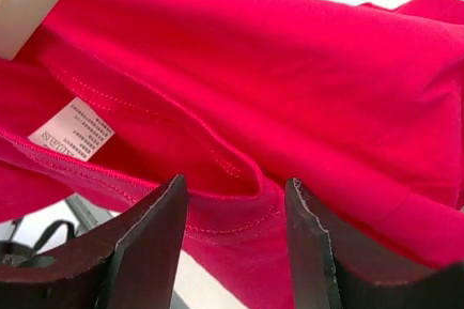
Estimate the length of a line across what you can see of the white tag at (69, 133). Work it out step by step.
Physical span ≈ 2.4 cm
Opposite edges: (53, 116), (92, 156)
Span in the image = √((92 - 53)² + (156 - 116)²) = 56 px
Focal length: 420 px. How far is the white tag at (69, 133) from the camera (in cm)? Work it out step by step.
Distance = focal length × physical span / span in the image = 420 × 2.4 / 56 = 18.0 cm
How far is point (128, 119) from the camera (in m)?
0.176
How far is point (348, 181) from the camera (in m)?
0.194
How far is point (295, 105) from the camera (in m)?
0.200
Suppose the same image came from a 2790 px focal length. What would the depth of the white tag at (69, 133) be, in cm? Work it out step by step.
Distance = focal length × physical span / span in the image = 2790 × 2.4 / 56 = 119.6 cm
